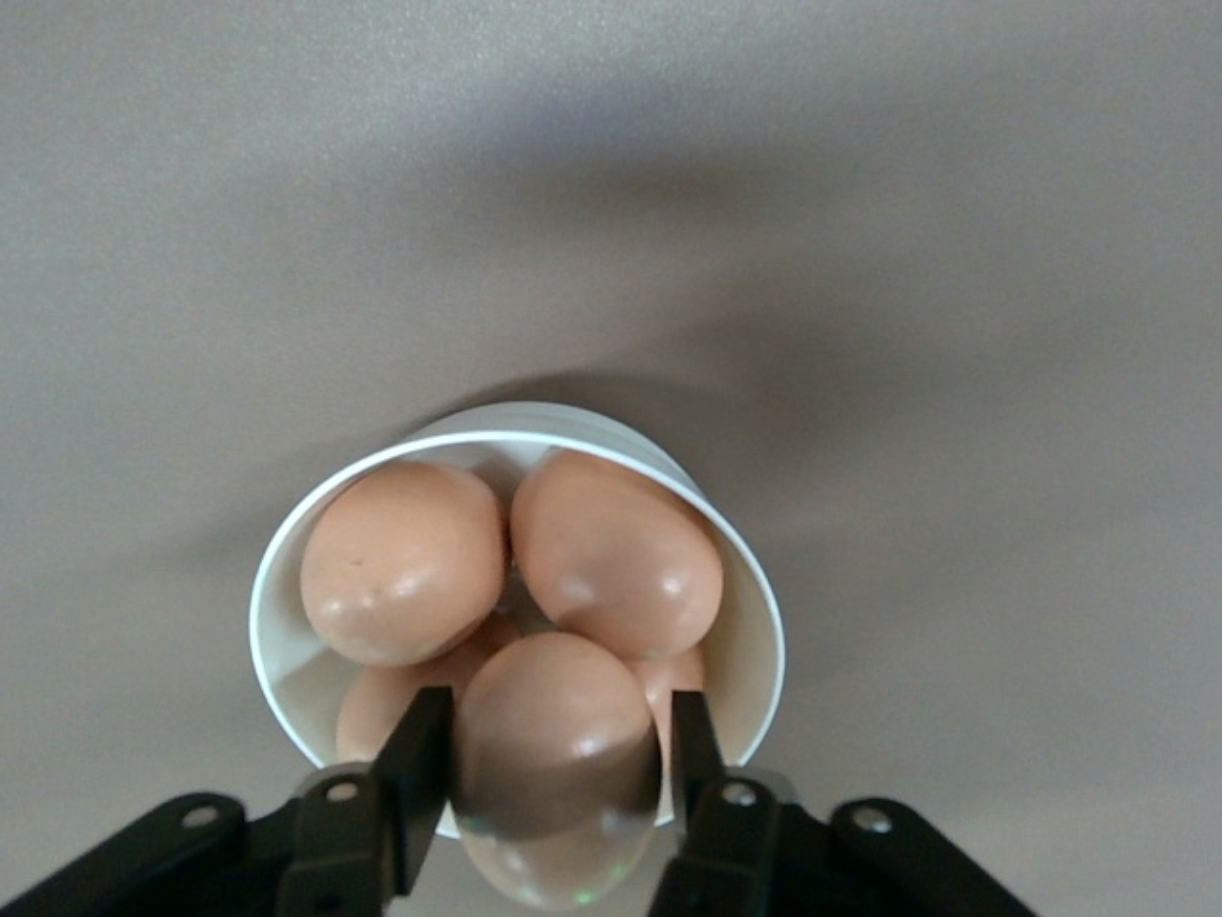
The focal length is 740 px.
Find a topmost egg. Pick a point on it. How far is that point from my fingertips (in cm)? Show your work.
Where the fingertips would meet: at (567, 730), depth ~ 16.4 cm
Topmost egg: at (617, 558), depth ~ 15.3 cm
Ahead = object depth - fingertip depth = 15.3 - 16.4 = -1.1 cm
Right of the fingertips ~ 1.1 cm
Down from the fingertips ~ -4.0 cm
Total distance = sqrt(ahead**2 + right**2 + down**2) = sqrt((-1.1)**2 + 1.1**2 + (-4.0)**2) = 4.3 cm
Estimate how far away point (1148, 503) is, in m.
0.196
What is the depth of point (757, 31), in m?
0.149
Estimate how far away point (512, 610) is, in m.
0.190
